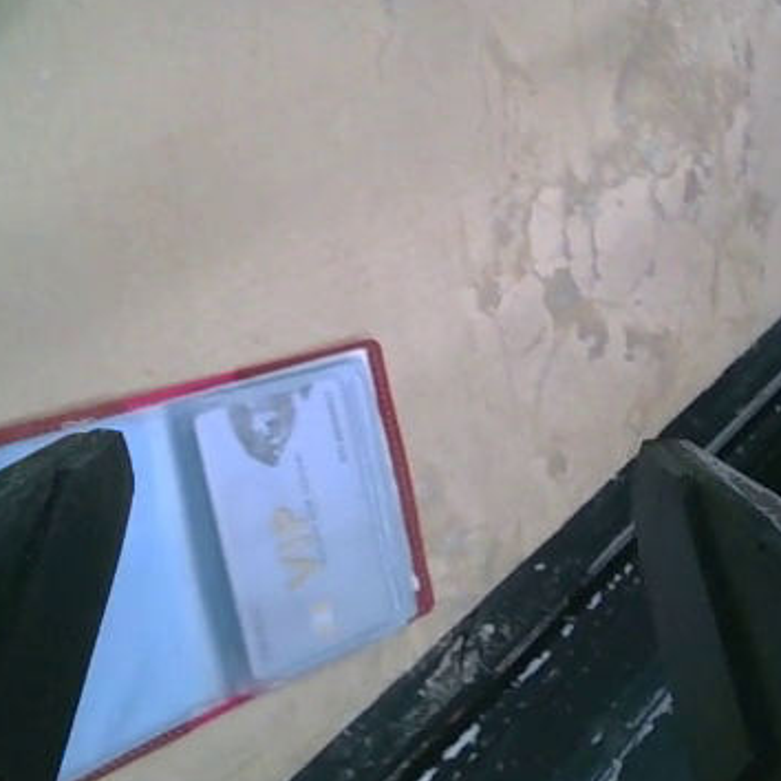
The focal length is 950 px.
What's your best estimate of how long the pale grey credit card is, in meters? Around 0.094 m, longest side.
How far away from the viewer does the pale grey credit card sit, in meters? 0.314 m, roughly.
